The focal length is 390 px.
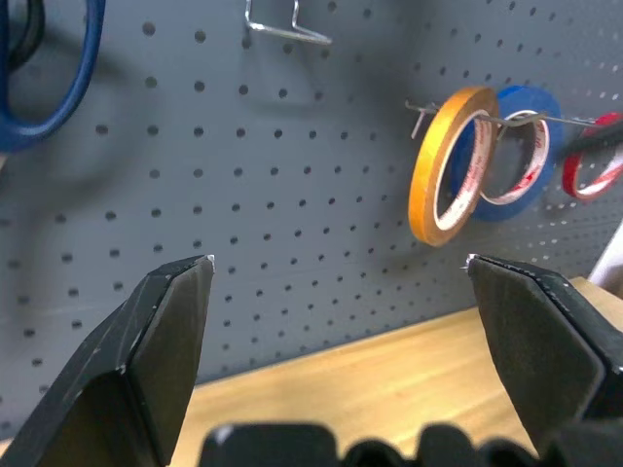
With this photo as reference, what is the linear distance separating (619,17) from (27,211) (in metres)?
0.498

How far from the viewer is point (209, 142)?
234 millimetres

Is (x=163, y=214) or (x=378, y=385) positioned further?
(x=378, y=385)

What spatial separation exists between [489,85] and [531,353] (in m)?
0.295

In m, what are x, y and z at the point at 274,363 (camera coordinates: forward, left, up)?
(0.349, 0.033, -0.117)

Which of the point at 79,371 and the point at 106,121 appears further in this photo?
the point at 106,121

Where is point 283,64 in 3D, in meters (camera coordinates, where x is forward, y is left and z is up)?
(0.231, 0.016, 0.104)

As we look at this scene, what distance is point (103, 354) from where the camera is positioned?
62 millimetres

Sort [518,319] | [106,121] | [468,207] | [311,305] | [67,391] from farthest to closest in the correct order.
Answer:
[311,305] > [468,207] > [106,121] > [518,319] > [67,391]

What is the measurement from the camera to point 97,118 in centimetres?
20.2

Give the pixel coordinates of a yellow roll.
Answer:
[442,165]

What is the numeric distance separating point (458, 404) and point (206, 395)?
0.214 m

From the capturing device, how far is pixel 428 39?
269 mm

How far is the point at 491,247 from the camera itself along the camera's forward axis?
1.351 feet

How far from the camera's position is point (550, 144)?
0.363m

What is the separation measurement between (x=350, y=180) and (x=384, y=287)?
128 millimetres

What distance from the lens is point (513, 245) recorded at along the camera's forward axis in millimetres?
428

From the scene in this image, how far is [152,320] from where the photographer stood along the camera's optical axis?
69 mm

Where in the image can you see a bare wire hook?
(288, 32)
